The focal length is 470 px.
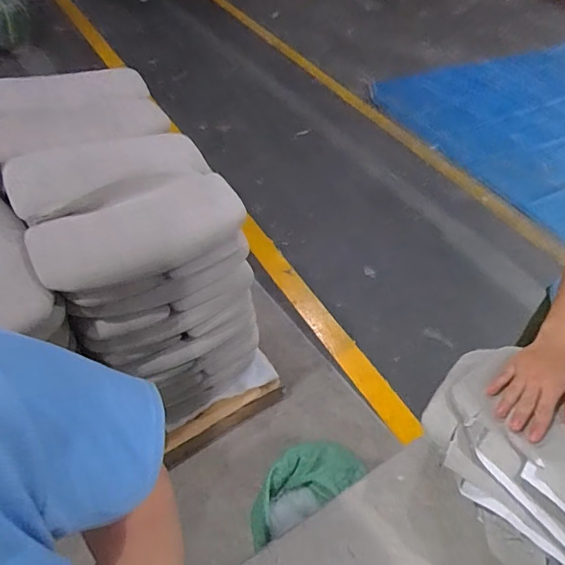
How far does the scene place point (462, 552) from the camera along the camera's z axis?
0.643m

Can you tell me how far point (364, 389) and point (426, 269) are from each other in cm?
69.4

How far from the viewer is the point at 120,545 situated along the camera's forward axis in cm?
42.3

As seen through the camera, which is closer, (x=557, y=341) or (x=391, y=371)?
(x=557, y=341)

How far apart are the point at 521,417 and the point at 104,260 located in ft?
2.647

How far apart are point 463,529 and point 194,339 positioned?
0.732 m

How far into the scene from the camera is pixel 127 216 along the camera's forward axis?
1011 millimetres

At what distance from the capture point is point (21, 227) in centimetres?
97.9

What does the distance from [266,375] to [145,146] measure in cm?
80.7

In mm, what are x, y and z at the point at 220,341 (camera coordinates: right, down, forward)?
(-162, 155, 1222)

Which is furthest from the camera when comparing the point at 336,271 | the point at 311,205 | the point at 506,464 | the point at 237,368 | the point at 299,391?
the point at 311,205

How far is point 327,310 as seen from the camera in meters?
1.968

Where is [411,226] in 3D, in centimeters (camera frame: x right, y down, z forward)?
(63.0, -27.5, 227.4)

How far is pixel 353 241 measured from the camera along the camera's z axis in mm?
2201

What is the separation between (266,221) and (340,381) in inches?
39.60

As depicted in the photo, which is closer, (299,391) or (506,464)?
(506,464)

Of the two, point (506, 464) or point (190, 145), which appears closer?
point (506, 464)

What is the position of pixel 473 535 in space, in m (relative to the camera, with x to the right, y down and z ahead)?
(0.268, 0.354, 0.653)

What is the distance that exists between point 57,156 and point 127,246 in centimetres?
29.5

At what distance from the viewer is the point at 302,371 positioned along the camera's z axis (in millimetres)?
1724

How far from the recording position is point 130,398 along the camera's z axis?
34.7 centimetres

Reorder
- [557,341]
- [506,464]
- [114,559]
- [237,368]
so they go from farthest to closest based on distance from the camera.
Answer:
[237,368] → [557,341] → [506,464] → [114,559]

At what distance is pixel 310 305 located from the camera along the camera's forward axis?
6.417 feet
